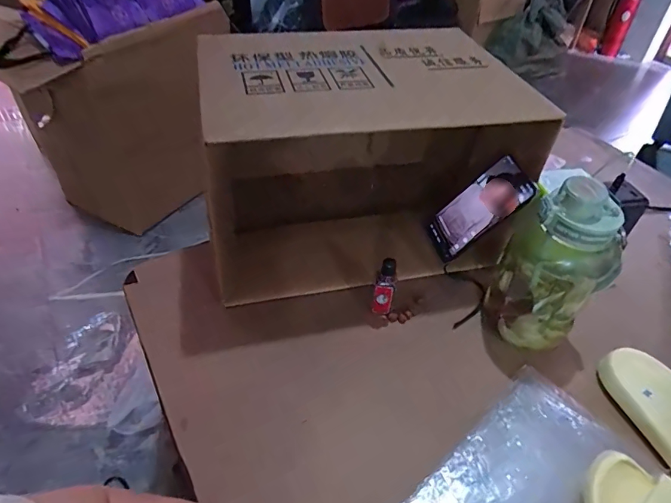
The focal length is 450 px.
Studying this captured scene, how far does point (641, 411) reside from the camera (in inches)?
19.35

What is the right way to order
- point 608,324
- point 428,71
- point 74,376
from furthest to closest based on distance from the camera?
point 74,376 > point 608,324 > point 428,71

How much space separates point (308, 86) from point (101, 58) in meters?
1.06

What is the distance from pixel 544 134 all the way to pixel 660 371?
306 mm

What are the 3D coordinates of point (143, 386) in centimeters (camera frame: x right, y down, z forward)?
(-48.4, 34.0, 112.2)

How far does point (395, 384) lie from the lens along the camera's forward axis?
0.60m

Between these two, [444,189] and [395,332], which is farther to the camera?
[444,189]

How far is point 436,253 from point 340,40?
320mm

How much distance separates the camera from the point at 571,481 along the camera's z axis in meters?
0.44

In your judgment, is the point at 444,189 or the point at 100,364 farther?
the point at 100,364

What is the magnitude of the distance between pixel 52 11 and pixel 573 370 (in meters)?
1.96

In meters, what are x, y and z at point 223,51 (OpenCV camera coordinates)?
(-0.132, -0.236, 0.525)

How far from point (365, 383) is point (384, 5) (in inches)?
60.86

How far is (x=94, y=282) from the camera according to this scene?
5.052 ft

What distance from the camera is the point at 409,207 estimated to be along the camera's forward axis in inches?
28.07

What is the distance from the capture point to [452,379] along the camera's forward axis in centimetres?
59.6

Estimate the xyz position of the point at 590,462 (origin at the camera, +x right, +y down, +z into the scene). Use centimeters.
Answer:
(25.9, 21.5, 45.6)

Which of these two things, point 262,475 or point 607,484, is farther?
point 262,475

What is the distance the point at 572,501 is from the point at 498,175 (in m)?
0.38

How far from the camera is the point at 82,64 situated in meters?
1.23

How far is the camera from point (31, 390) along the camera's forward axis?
1206 millimetres

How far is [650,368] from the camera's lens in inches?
20.53

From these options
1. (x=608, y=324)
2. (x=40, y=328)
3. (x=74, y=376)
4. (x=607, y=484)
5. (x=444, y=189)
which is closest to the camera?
(x=607, y=484)
